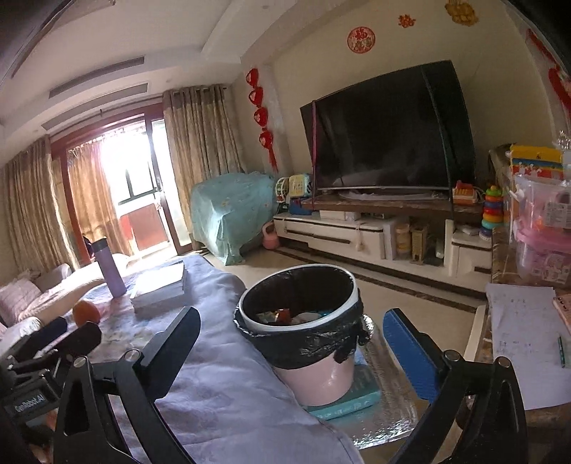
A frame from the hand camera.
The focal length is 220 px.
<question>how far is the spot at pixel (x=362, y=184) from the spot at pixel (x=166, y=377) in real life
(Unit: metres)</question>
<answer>around 1.5 m</answer>
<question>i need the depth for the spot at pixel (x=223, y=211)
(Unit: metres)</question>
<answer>around 1.9 m</answer>
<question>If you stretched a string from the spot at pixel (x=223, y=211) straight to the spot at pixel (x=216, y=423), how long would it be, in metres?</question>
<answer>around 1.9 m</answer>
